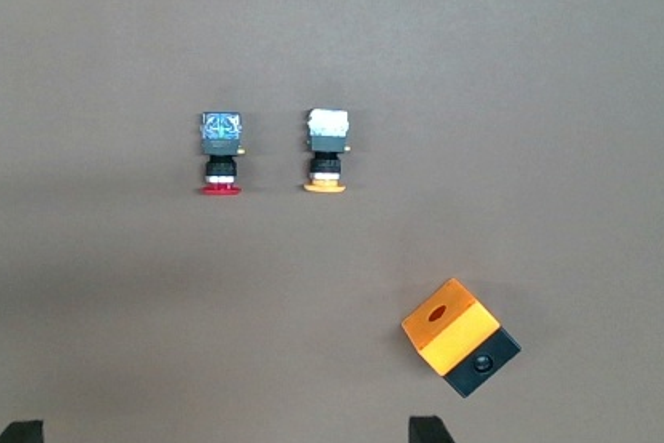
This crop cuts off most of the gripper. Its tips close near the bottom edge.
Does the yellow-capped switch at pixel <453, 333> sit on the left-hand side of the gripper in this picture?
no
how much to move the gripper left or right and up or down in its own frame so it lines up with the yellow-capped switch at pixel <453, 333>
right: 7.1 in; down: 4.0 in
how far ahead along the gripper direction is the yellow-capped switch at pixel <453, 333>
15.0 in
